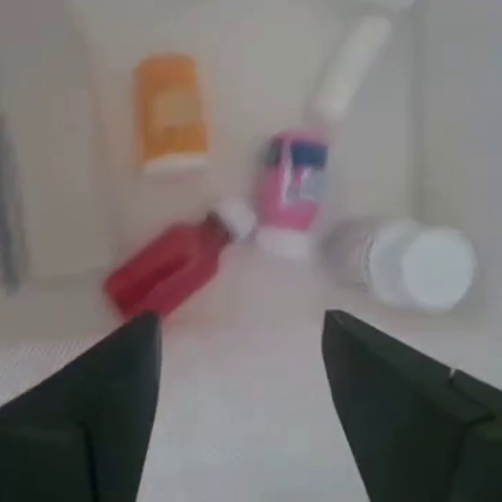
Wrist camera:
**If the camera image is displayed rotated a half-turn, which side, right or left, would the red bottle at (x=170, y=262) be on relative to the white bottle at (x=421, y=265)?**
Right

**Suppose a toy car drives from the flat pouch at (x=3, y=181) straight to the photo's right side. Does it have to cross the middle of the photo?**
Yes

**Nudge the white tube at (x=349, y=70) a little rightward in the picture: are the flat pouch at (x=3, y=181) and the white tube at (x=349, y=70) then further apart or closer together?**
Further apart

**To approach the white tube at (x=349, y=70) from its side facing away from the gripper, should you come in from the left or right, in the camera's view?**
Right

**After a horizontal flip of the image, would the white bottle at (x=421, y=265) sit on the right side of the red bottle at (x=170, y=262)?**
No

